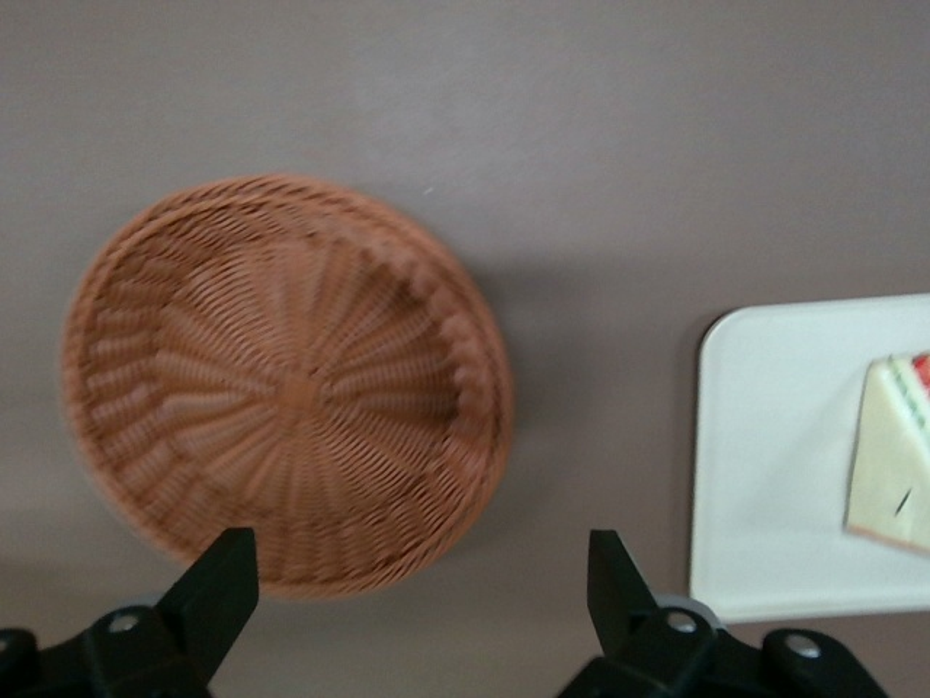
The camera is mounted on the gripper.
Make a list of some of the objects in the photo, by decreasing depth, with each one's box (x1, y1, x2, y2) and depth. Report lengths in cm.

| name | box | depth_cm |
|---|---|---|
| cake slice | [846, 353, 930, 551] | 42.7 |
| white tray | [690, 295, 930, 621] | 41.8 |
| brown wicker basket | [62, 176, 513, 598] | 39.8 |

